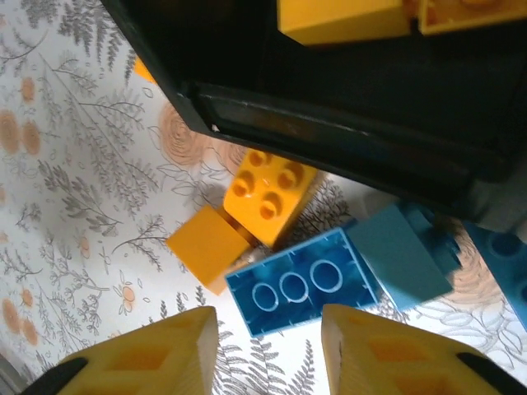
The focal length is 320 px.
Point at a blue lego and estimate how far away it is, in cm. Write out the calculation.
Location: (281, 292)
Edges: (288, 249), (317, 317)
Size in pixels = √((317 - 288)² + (317 - 249)²) = 74 px
Physical size ≈ 3.0 cm
Depth = focal length · physical size / size in pixels = 320 · 3.0 / 74 = 13.0 cm
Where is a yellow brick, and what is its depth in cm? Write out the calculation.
Location: (314, 22)
Edges: (278, 22), (408, 22)
Size in pixels = 408 - 278 = 130 px
Physical size ≈ 4.1 cm
Depth = focal length · physical size / size in pixels = 320 · 4.1 / 130 = 10.1 cm
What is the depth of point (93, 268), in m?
0.250
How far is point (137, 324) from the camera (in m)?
0.231
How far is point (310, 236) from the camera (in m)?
0.151
